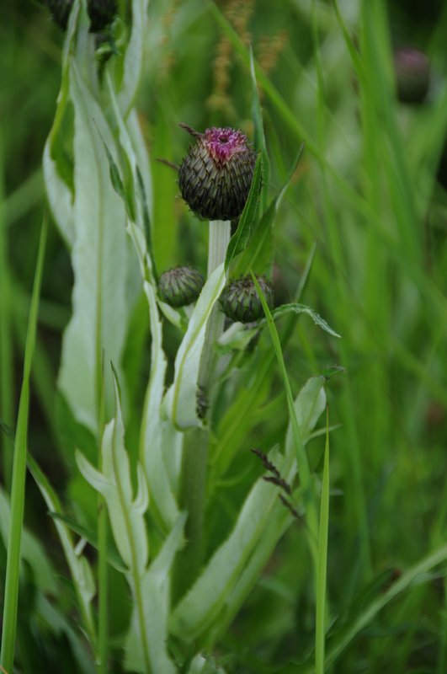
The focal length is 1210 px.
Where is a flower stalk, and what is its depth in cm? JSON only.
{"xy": [200, 435], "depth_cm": 37.0}
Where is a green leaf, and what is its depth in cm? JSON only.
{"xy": [94, 264], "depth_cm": 40.8}
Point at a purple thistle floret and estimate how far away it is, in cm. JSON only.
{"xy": [217, 173], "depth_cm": 33.1}
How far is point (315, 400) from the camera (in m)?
0.352
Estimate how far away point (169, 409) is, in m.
0.358
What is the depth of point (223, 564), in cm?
36.7
